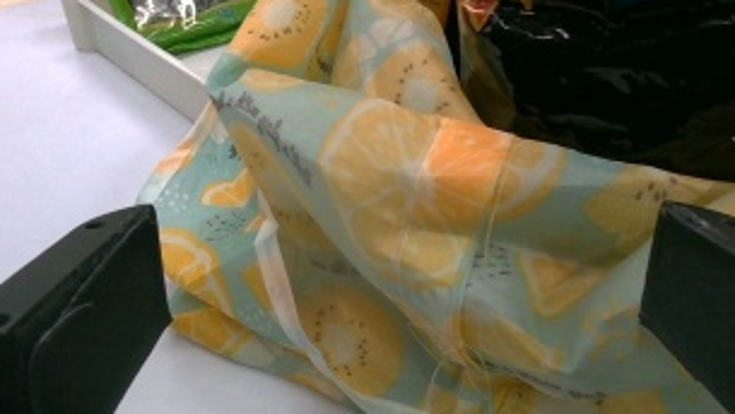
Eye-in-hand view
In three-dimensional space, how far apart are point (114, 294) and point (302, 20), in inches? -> 5.5 in
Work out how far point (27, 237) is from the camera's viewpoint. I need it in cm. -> 21.7 cm
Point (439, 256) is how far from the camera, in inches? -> 4.9 in
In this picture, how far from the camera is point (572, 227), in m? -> 0.120 m
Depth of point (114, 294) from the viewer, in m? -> 0.075 m
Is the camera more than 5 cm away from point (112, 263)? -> Yes
